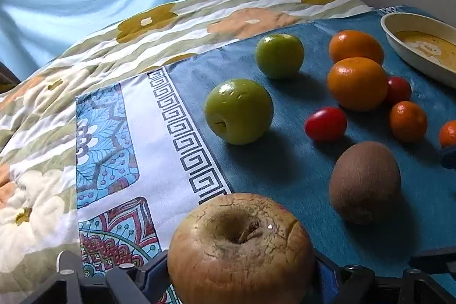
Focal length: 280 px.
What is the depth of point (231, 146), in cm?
23.1
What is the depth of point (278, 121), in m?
0.242
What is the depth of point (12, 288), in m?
0.375
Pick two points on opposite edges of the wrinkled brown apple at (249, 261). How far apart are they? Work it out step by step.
True size ≈ 6.4 cm
Edges: (167, 261), (313, 261)
Apparent size = 313 − 167 = 146 px
